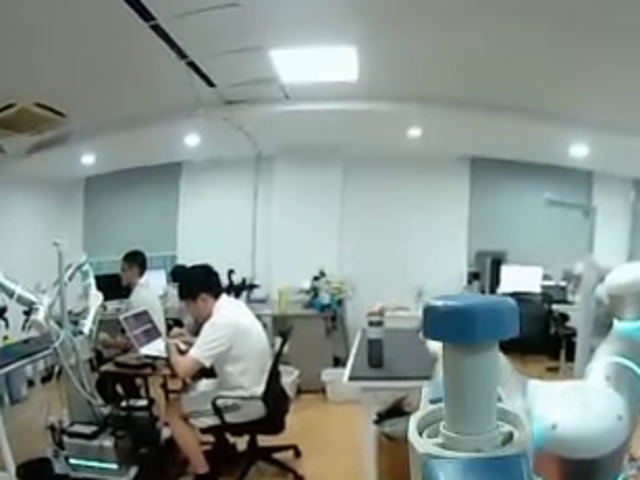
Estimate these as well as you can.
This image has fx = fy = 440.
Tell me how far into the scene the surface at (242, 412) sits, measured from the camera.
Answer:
215.7 cm
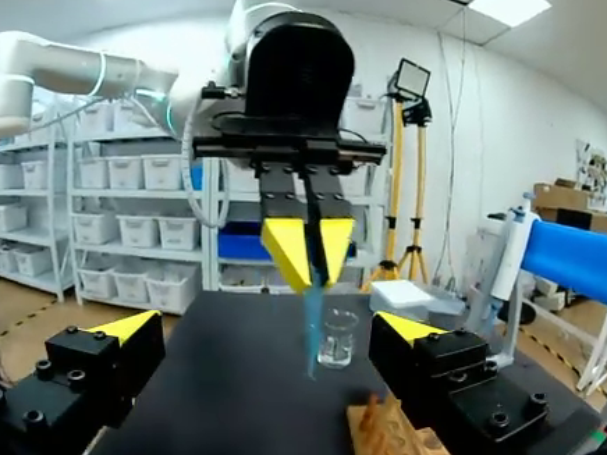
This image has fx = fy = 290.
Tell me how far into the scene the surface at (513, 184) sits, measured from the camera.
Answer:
252.7 cm
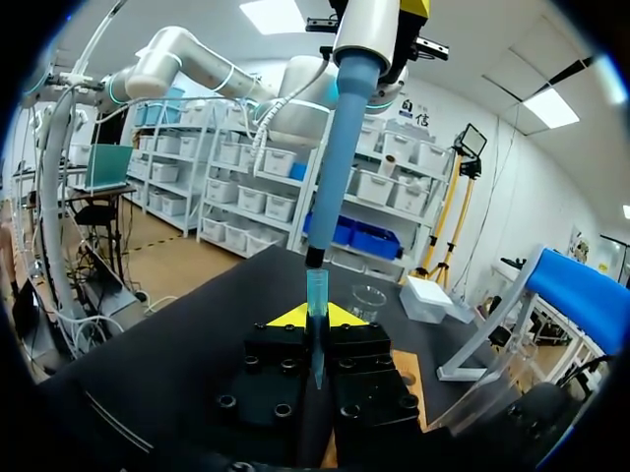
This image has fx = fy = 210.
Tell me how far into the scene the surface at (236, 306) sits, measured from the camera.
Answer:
33.9 cm
